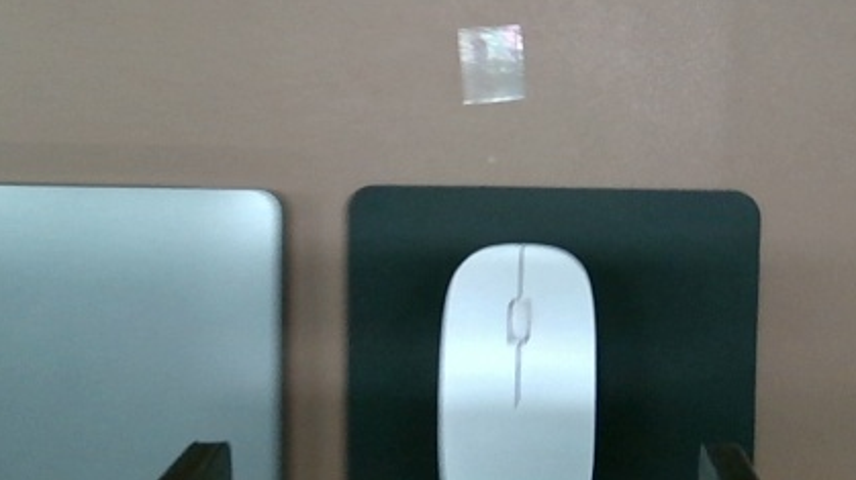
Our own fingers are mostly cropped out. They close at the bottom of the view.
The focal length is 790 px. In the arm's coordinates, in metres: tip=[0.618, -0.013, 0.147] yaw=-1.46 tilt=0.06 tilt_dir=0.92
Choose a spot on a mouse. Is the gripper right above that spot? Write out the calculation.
Mouse: pixel (517, 344)
Where the gripper would land: (506, 310)
Gap right in the picture ≈ 0.004 m
Gap up in the picture ≈ -0.012 m
Picture right, in the arm's axes = (cos(yaw), sin(yaw)) = (cos(-1.46), sin(-1.46)) = (0.111, -0.994)
Picture up, in the arm's axes = (-sin(yaw), cos(yaw)) = (0.994, 0.111)
Move = gap right × picture right + gap up × picture up = 0.004 × (0.111, -0.994) + (-0.012) × (0.994, 0.111) = (-0.011, -0.005) m
Goal = tip + move = (0.618, -0.013) + (-0.011, -0.005) = (0.607, -0.018) m
Length of the move = √((-0.011)² + (-0.005)²) = 0.012 m
Lined up (within 0.02 m)? 0.012 < 0.02, so yes
